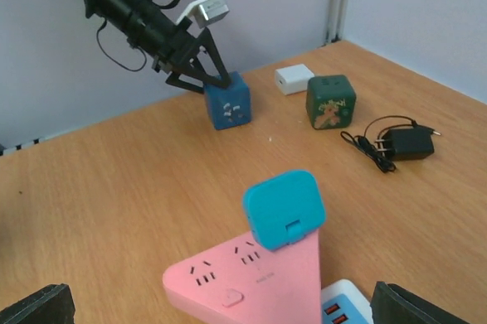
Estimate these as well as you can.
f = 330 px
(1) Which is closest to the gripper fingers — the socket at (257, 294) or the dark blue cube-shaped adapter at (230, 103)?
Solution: socket
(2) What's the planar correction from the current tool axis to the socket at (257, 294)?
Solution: 2.8 cm right, then 11.1 cm down
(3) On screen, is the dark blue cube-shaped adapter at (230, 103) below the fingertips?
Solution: no
